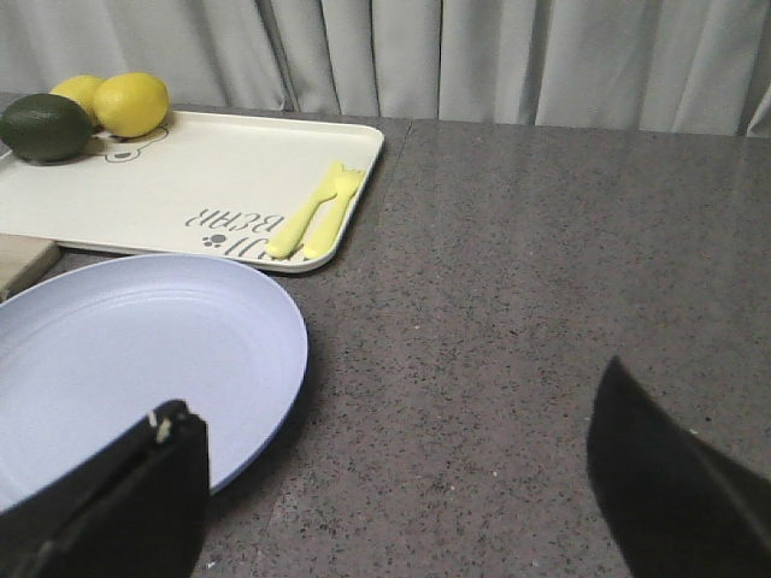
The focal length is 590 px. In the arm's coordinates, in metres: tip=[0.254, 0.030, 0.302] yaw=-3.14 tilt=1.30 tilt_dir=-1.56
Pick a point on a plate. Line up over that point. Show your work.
Plate: pixel (113, 337)
Going straight down, the gripper lands: below the image
Error right in the image ~ -0.197 m
Error up in the image ~ 0.233 m
Image right, in the arm's axes = (cos(yaw), sin(yaw)) = (cos(-3.14), sin(-3.14)) = (-1.000, -0.002)
Image up, in the arm's axes = (-sin(yaw), cos(yaw)) = (0.002, -1.000)
Move = error right * image right + error up * image up = -0.197 * (-1.000, -0.002) + 0.233 * (0.002, -1.000) = (0.197, -0.233) m
Goal = tip + move = (0.254, 0.030) + (0.197, -0.233) = (0.451, -0.203) m
Distance to move = sqrt(0.197**2 + (-0.233)**2) = 0.305 m
Lined up already (within 0.02 m)? 0.305 >= 0.02, so no
